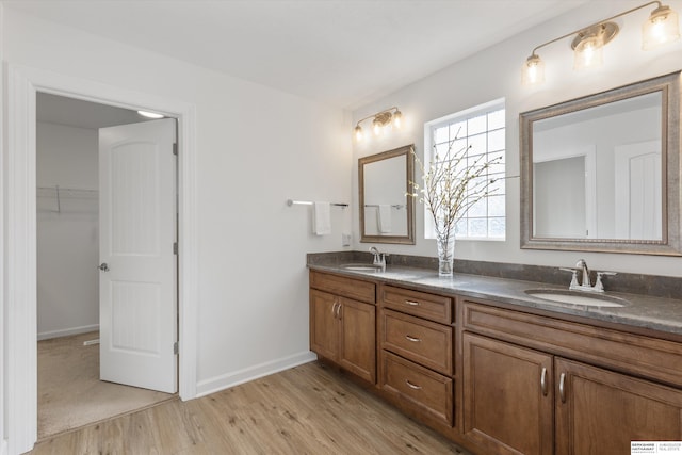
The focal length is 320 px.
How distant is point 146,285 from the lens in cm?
248

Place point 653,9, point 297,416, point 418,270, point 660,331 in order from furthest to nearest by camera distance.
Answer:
1. point 418,270
2. point 297,416
3. point 653,9
4. point 660,331

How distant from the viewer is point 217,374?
8.27 feet

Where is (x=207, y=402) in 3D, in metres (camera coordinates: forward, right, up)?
(2.33, -0.97, -1.26)

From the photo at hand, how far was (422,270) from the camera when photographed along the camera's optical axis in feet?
8.44

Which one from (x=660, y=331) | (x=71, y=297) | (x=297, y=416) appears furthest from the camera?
(x=71, y=297)

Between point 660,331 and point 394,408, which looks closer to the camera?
point 660,331

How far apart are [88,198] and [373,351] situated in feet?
12.3

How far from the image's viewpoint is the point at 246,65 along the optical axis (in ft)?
8.02

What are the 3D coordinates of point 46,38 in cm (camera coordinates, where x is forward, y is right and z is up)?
(189, -172, 110)

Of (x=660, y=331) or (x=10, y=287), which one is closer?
(x=660, y=331)

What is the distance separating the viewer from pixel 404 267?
2705mm

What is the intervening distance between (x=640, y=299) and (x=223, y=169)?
8.73 feet

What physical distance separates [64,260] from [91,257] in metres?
0.24

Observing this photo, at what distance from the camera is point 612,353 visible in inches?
48.2

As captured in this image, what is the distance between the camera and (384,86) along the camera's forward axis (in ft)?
9.23

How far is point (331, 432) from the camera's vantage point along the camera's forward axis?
198 cm

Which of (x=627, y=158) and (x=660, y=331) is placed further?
(x=627, y=158)

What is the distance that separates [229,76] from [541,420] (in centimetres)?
296

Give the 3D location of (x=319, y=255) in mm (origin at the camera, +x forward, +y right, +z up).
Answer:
(3111, -211, -267)

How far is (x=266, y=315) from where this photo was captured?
2.79 meters

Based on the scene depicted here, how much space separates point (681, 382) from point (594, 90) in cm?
143

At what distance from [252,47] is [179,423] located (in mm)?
2531
